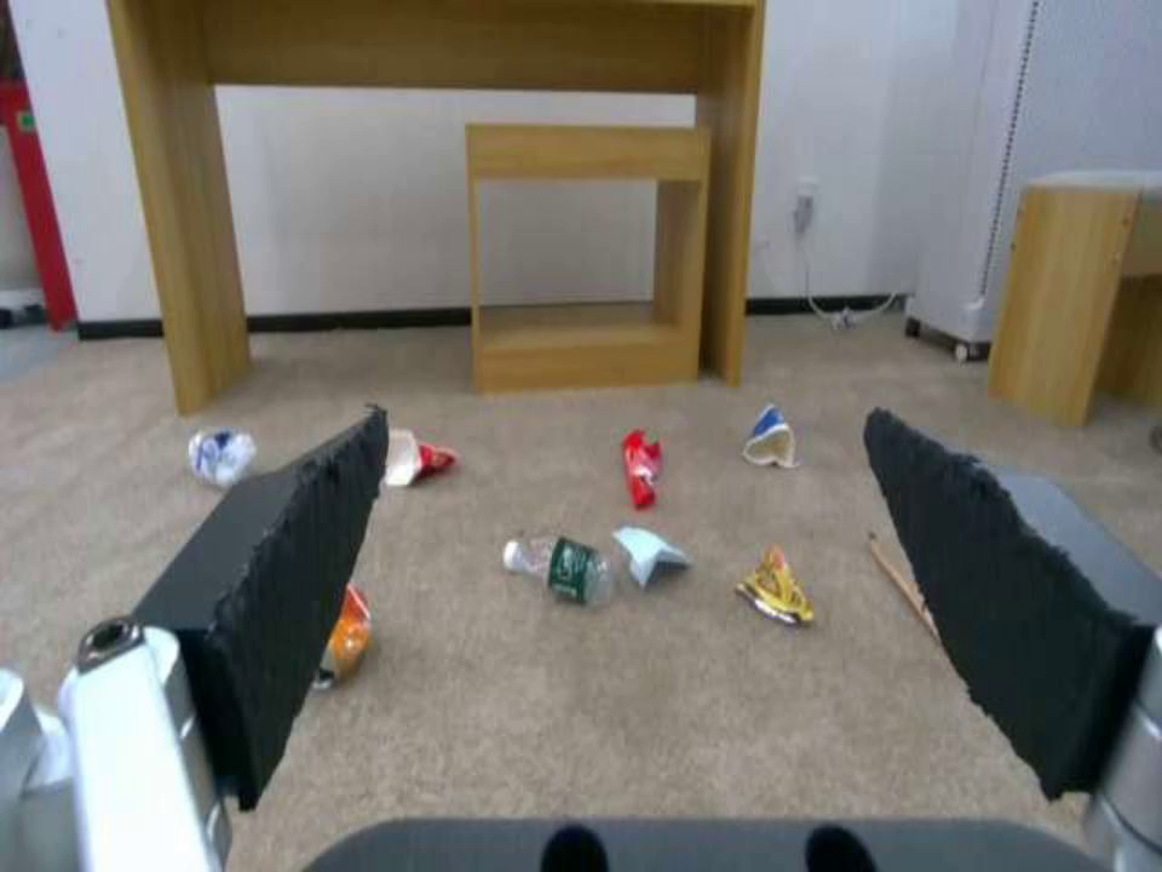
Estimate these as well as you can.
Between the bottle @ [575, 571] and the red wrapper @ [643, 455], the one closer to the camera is the bottle.
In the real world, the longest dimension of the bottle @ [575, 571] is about 17 centimeters.
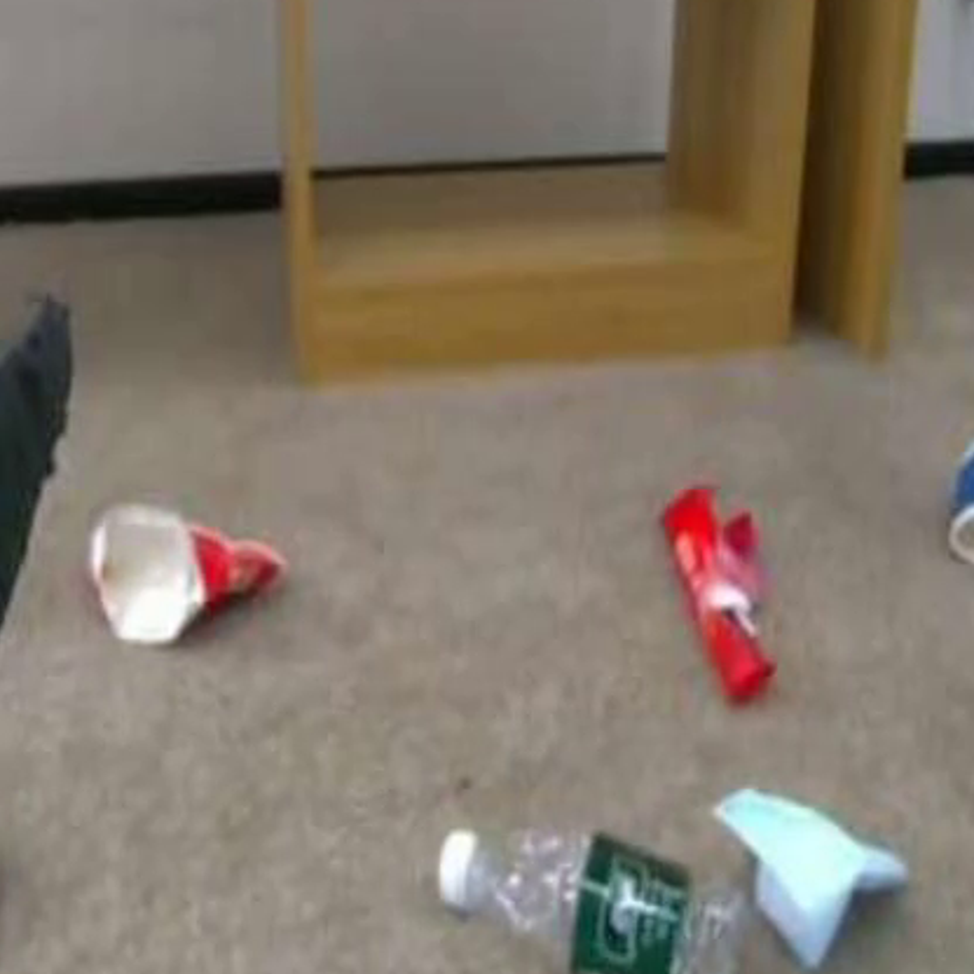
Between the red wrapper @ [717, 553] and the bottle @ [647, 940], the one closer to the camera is the bottle.
